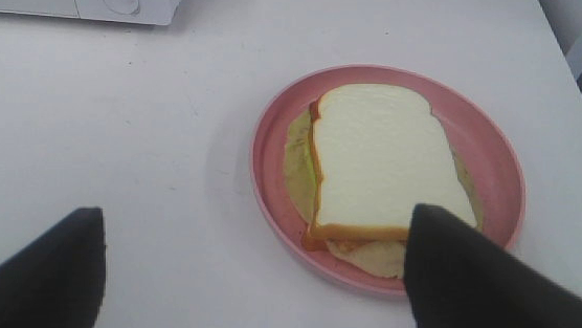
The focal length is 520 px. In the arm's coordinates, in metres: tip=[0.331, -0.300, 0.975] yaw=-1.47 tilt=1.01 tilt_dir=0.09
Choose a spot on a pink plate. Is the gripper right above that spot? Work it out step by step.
Pink plate: pixel (272, 175)
Where the gripper would land: below the picture
Error right in the picture ≈ 0.025 m
Error up in the picture ≈ 0.159 m
Picture right, in the arm's axes = (cos(yaw), sin(yaw)) = (cos(-1.47), sin(-1.47)) = (0.101, -0.995)
Picture up, in the arm's axes = (-sin(yaw), cos(yaw)) = (0.995, 0.101)
Move = error right × picture right + error up × picture up = 0.025 × (0.101, -0.995) + 0.159 × (0.995, 0.101) = (0.161, -0.009) m
Target = tip + move = (0.331, -0.300) + (0.161, -0.009) = (0.492, -0.309) m
Distance to move = √(0.161² + (-0.009)²) = 0.161 m
Lined up (within 0.02 m)? 0.161 ≥ 0.02, so no
